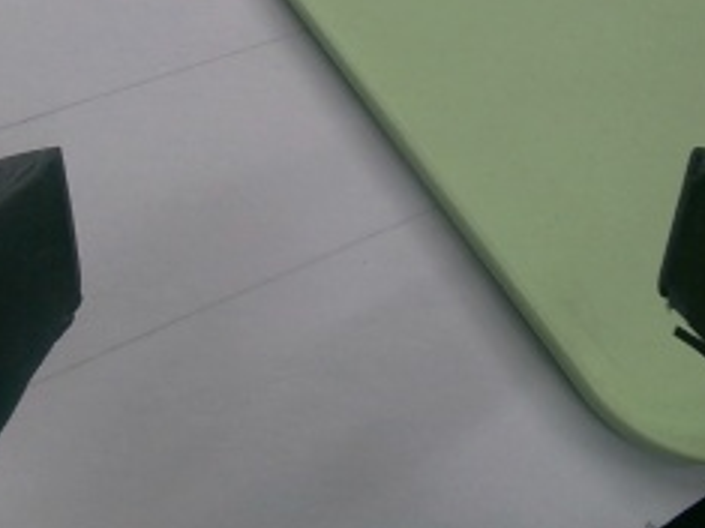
Prompt: Report the depth value at the spot at (424,514). Tell me briefly.
Response: I'd estimate 16.6 cm.

Prompt: Distance of the spot at (397,253) from camera < 10 cm? Answer yes or no.
Response: No.

Prompt: Does the spot at (109,484) lie beyond 10 cm of the camera? Answer yes or no.
Response: Yes.

Prompt: Which object, the spot at (298,142) or the spot at (448,340), has more distance to the camera? Tell me briefly.
Response: Farther: the spot at (298,142)

Prompt: Give the depth of the spot at (547,139) relative to the camera. Tell me briefly.
Response: It's roughly 22.7 cm from the lens.

Prompt: What's the depth of the spot at (598,469) in this frame? Tell me briefly.
Response: It's about 17.5 cm away.

Prompt: I'm wondering how far the spot at (298,142) is from the spot at (598,469). Tell me briefly.
Response: ~13.3 cm

Prompt: What's the distance between the spot at (397,253) and the spot at (547,139)? Tell me briefly.
Response: roughly 7.2 cm

